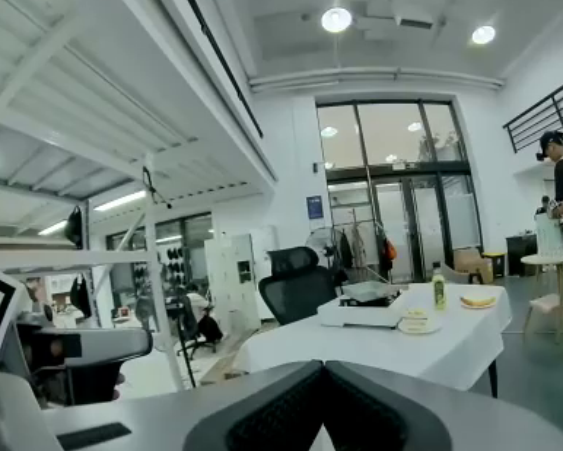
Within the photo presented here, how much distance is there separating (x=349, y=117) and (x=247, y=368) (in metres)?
5.289

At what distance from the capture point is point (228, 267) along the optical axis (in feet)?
13.158

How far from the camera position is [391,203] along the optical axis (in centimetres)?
426.9

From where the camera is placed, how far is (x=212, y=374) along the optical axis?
2183mm

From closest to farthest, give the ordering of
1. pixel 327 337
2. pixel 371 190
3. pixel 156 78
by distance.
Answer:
pixel 327 337 < pixel 156 78 < pixel 371 190

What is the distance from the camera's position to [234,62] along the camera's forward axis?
3.589m

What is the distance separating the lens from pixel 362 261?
12.985ft

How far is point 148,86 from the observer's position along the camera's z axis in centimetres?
167.1

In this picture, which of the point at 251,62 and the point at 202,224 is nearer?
the point at 251,62

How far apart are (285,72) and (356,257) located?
14.111 ft

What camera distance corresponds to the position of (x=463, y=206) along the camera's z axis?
3.975 metres

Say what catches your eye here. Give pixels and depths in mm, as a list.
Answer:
- table [407,348]: 500 mm

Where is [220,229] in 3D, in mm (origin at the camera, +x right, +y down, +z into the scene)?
(-1231, 78, 4545)

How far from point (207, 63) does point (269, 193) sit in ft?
9.586

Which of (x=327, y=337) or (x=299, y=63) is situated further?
(x=299, y=63)

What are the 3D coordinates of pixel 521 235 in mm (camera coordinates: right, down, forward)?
(4786, 51, 2883)

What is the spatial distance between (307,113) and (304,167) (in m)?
1.270

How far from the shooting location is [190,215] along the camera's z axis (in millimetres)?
4827
